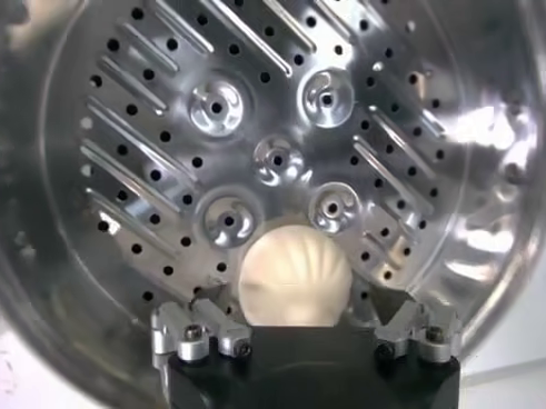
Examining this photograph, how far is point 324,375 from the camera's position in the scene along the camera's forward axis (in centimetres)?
13.3

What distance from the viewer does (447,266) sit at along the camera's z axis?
0.266 meters

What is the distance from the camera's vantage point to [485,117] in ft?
0.818

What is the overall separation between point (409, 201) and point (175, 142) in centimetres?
17.5

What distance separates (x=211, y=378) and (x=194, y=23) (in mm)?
203

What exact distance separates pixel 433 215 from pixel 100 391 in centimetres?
24.8

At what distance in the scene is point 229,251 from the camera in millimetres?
258

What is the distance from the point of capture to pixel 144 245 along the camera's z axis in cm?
24.7

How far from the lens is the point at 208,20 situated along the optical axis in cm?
23.2

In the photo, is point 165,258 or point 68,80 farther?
point 165,258

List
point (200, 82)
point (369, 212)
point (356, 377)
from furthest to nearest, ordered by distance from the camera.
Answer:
point (369, 212) → point (200, 82) → point (356, 377)

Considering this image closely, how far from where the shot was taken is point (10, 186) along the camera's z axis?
194 mm

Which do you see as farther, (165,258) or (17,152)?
(165,258)

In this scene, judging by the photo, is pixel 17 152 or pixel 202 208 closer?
pixel 17 152

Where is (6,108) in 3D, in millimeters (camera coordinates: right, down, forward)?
(-134, -48, 185)

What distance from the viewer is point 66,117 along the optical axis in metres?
0.219

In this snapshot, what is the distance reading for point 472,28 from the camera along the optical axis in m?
0.229

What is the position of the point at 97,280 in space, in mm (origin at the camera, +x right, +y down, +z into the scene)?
(-113, 49, 237)

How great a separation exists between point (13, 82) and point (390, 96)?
22.8cm

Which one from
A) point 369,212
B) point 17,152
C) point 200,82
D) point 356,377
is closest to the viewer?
point 356,377

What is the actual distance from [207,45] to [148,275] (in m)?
0.159

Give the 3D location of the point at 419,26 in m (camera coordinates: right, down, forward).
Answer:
(0.102, -0.124, 0.248)

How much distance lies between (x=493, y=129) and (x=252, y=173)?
170mm
